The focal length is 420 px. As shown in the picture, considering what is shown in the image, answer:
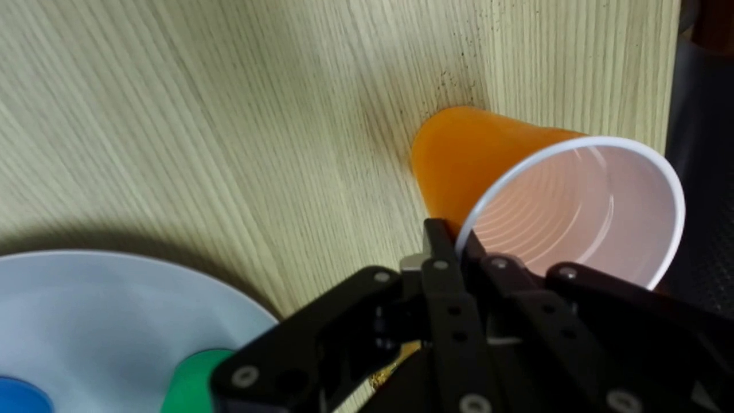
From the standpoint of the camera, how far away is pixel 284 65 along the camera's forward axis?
0.22m

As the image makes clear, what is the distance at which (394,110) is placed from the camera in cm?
24.0

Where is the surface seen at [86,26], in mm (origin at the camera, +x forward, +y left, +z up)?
(192, 130, 80)

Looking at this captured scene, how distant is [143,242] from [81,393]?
123 millimetres

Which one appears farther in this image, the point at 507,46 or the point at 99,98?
the point at 507,46

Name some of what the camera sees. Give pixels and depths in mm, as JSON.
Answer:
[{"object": "orange cup", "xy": [458, 158], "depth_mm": 178}]

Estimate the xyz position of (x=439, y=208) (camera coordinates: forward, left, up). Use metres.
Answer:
(0.179, -0.029, -0.003)

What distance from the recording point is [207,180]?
0.24 metres

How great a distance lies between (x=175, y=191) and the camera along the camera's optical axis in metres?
0.23

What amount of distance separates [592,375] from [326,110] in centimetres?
18.8

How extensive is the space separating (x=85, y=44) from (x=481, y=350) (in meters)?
0.22

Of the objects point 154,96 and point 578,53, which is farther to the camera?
point 578,53

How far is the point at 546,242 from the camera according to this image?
0.21 metres

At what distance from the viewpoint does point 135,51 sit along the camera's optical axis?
0.657 feet

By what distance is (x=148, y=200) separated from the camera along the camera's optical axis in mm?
234

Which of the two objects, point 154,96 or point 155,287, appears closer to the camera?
point 154,96

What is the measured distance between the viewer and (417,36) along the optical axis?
0.22m

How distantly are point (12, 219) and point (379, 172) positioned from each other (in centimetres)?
20.1
